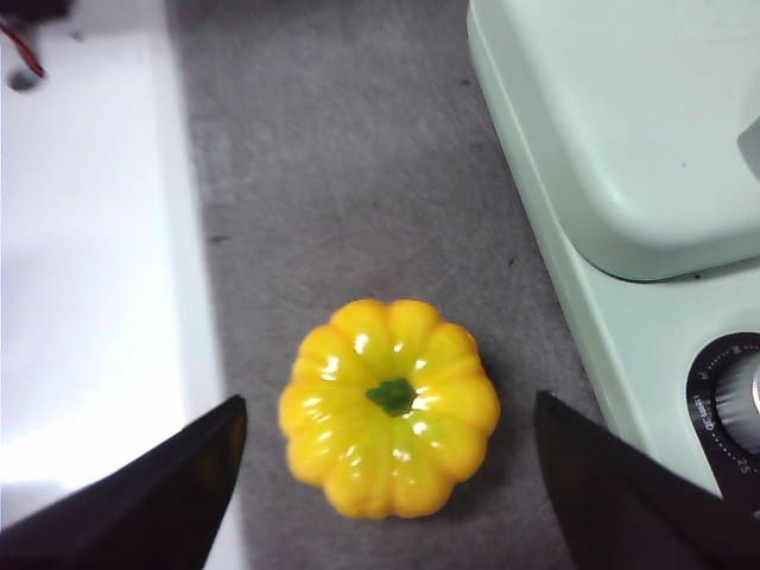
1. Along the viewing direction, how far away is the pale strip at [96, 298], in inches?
9.9 in
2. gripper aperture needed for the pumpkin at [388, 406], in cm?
7.5 cm
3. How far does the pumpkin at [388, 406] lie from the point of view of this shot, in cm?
18.2 cm
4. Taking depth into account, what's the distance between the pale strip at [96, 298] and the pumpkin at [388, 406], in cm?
15.8 cm
